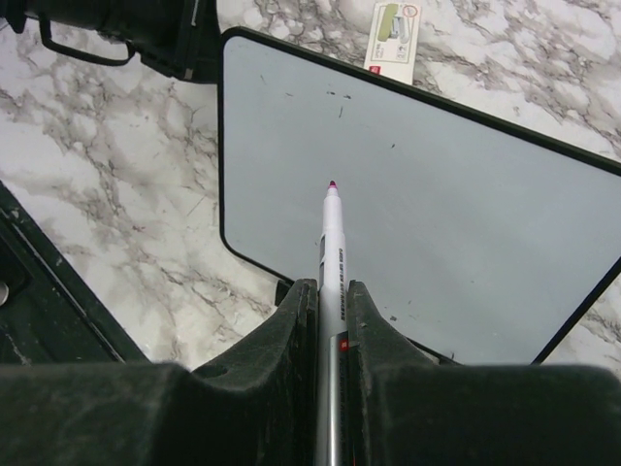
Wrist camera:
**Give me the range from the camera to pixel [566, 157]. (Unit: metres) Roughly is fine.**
0.22 metres

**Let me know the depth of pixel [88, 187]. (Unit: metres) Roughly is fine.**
0.50 metres

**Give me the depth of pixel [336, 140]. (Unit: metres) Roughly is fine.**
0.29 metres

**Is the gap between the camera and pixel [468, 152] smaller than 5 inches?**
no

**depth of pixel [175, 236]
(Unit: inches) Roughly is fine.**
18 inches

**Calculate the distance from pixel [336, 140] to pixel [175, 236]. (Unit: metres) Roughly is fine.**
0.24 metres

